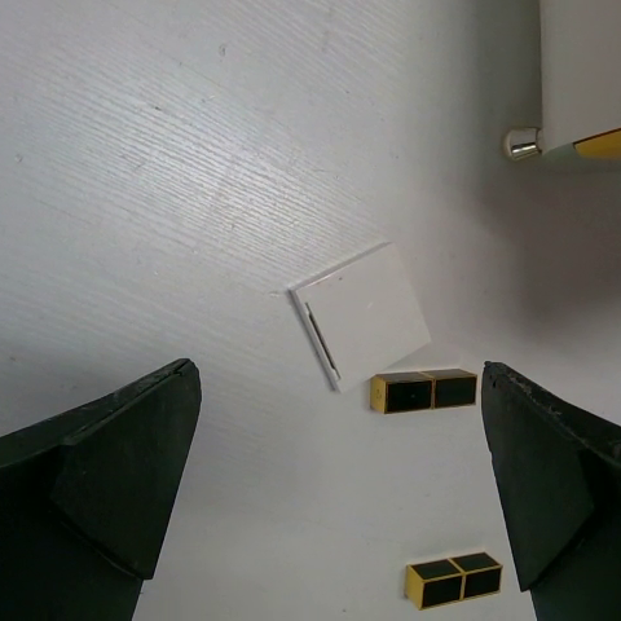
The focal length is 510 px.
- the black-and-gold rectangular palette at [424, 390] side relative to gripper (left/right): right
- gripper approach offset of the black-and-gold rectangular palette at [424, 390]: 9.9 centimetres
